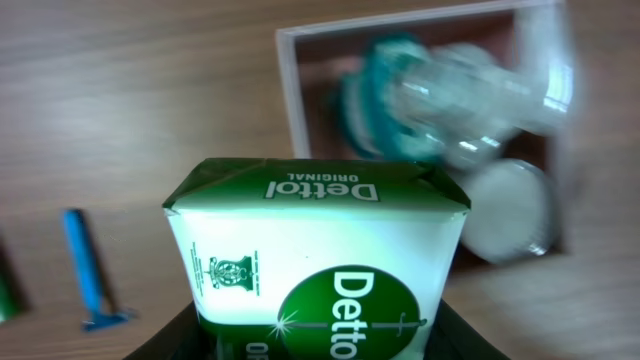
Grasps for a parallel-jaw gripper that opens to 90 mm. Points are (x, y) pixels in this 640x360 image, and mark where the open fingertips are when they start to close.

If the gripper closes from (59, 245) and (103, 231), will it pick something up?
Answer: Yes

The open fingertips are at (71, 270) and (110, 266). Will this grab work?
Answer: Yes

